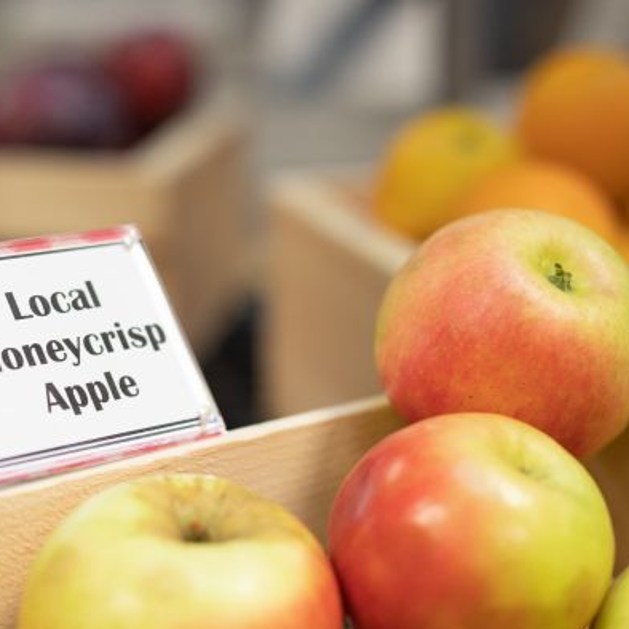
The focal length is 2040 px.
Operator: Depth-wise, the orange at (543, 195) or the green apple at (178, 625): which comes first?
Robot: the green apple
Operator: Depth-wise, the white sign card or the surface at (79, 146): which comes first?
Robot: the white sign card
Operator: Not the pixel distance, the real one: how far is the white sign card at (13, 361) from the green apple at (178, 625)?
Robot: 11.2 cm
